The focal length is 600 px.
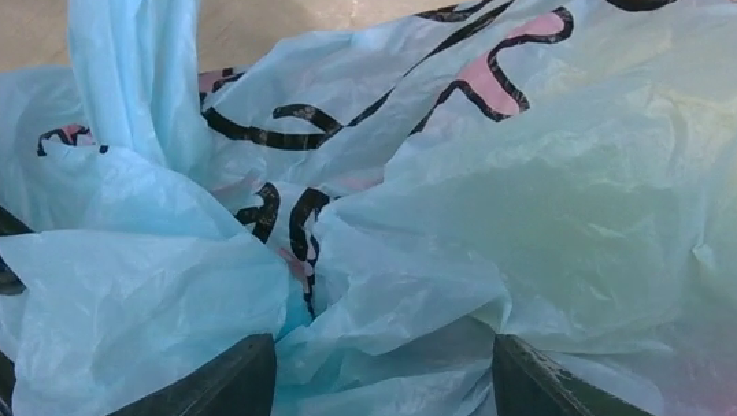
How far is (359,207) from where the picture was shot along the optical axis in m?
0.156

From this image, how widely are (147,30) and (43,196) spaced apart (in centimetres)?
5.3

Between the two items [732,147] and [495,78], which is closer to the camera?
[732,147]

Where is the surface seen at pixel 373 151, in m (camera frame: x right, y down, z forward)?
(0.002, -0.017, 0.185)

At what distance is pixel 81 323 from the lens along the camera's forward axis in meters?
0.139

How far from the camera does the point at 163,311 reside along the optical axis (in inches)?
5.56

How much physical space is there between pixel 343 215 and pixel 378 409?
0.168 ft

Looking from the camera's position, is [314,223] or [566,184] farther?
[314,223]

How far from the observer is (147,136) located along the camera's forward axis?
161mm

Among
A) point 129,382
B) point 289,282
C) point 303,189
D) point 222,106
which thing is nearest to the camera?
point 129,382

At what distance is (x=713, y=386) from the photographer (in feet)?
0.490

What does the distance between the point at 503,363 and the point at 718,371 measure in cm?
6.6

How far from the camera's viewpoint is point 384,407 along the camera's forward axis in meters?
0.149

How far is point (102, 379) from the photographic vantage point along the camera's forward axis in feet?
0.447

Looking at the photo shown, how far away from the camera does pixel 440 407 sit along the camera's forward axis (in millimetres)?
147

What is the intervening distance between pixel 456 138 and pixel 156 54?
87mm

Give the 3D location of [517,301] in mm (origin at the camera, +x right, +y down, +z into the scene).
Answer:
(39, 24, 152)

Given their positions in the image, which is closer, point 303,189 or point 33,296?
point 33,296

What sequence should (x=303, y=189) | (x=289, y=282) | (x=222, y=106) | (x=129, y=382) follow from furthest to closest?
(x=222, y=106) > (x=303, y=189) > (x=289, y=282) > (x=129, y=382)

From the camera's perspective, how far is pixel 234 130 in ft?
0.656

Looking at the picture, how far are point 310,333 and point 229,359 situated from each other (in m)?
0.037

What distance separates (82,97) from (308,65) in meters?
0.074

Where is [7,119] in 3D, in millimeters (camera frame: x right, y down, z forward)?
(-104, -25, 176)
